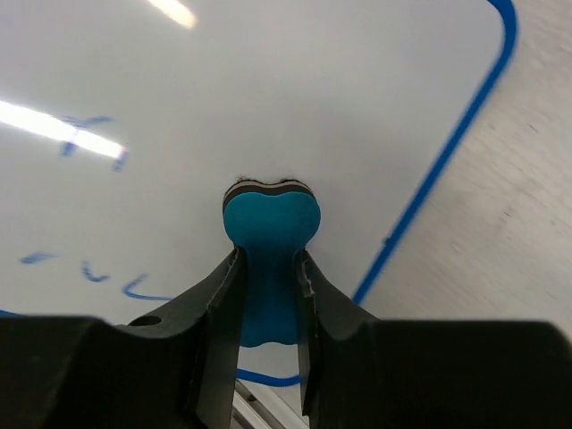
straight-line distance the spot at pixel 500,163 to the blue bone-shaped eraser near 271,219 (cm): 11
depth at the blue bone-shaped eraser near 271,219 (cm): 13
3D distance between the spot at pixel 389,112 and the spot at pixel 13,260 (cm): 19
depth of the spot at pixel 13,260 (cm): 16
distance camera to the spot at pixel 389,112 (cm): 17
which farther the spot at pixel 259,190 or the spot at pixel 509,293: spot at pixel 509,293
